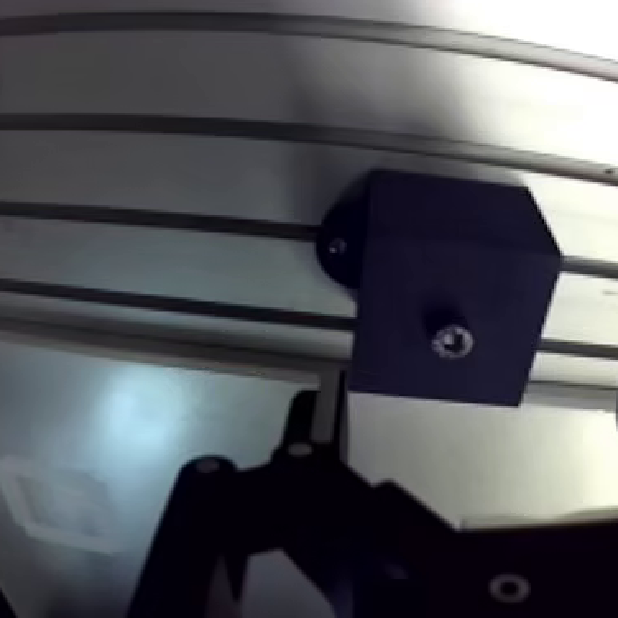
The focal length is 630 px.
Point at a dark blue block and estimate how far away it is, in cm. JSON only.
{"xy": [462, 253], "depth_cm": 22.9}
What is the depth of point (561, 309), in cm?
32.1
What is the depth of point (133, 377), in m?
0.34
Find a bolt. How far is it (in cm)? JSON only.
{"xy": [454, 342], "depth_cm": 24.6}
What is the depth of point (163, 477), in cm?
38.7
